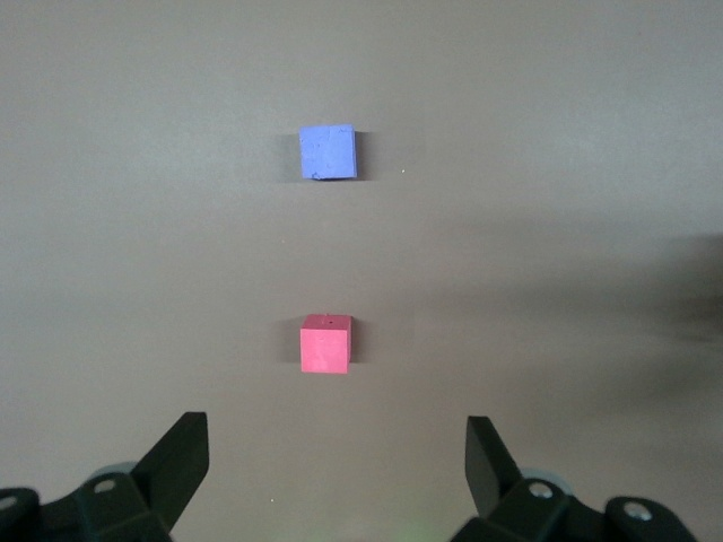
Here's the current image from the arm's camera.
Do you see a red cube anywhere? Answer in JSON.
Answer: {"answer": true}
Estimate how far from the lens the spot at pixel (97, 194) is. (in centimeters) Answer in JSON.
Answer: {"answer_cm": 58.4}
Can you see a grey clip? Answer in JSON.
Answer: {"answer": false}
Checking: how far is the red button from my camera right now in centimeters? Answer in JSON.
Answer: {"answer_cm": null}
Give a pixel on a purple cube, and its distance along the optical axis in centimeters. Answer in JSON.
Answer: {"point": [327, 153], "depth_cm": 50.3}
